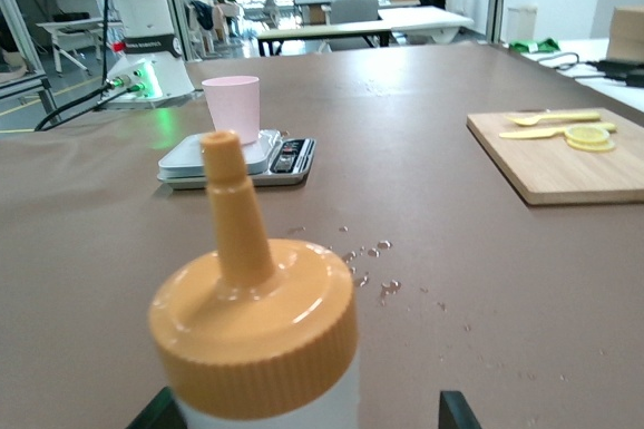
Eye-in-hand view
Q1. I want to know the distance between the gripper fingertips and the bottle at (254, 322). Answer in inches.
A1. The separation between the fingertips and the bottle at (254, 322) measures 3.3 in.

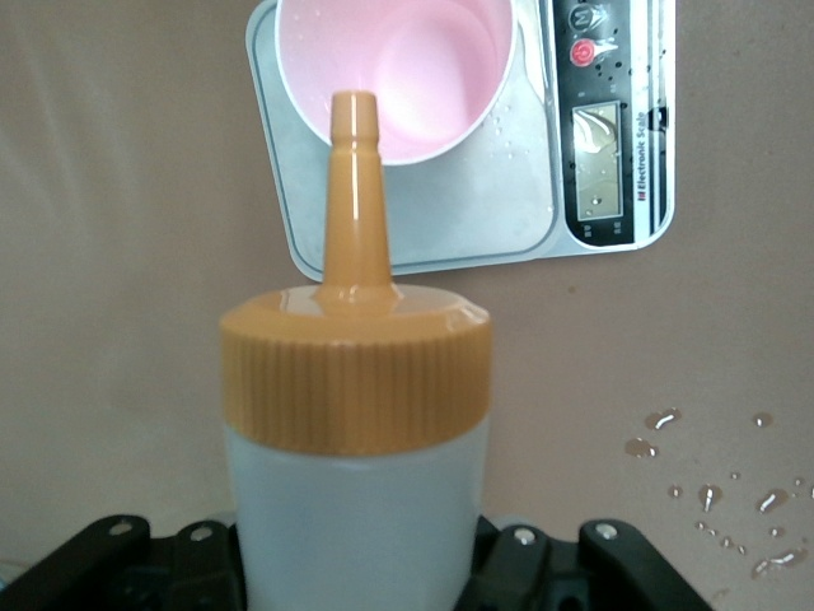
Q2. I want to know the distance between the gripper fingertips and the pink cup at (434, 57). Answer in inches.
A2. The separation between the fingertips and the pink cup at (434, 57) measures 7.3 in.

